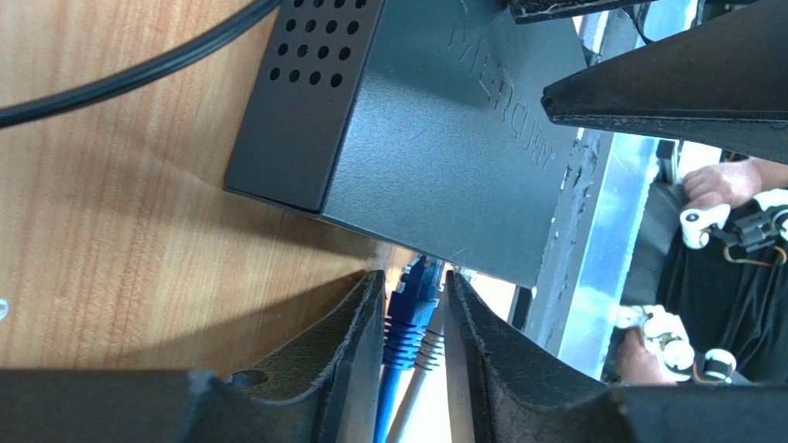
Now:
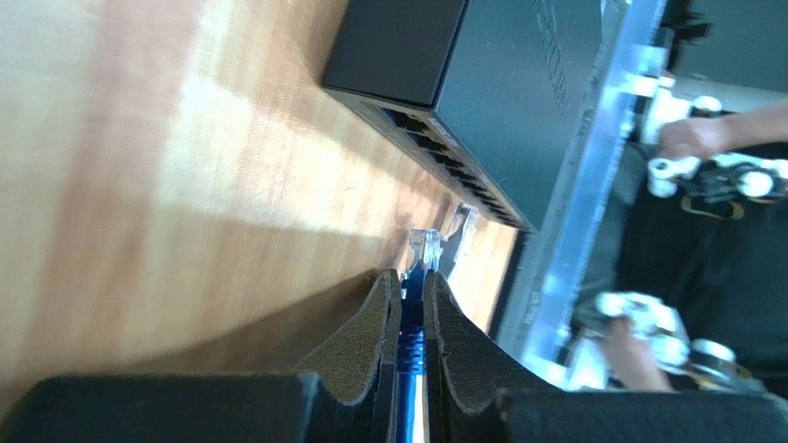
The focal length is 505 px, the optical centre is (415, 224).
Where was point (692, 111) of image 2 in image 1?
[724, 153]
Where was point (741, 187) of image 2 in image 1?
[781, 232]
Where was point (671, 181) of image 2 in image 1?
[705, 232]
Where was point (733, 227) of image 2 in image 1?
[778, 273]
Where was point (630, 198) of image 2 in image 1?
[664, 247]
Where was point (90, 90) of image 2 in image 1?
out of view
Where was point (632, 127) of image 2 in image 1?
[658, 171]
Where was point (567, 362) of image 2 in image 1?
hidden
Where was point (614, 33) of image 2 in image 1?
hidden
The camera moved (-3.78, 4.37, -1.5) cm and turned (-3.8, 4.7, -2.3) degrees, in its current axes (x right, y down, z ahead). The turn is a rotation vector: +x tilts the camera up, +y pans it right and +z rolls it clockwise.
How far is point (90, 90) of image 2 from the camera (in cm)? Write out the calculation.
In image 1: out of view, so can't triangulate
Depth ≈ 6.1 cm
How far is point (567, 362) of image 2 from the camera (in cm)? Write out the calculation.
In image 1: hidden, so can't triangulate
Depth ≈ 85.7 cm
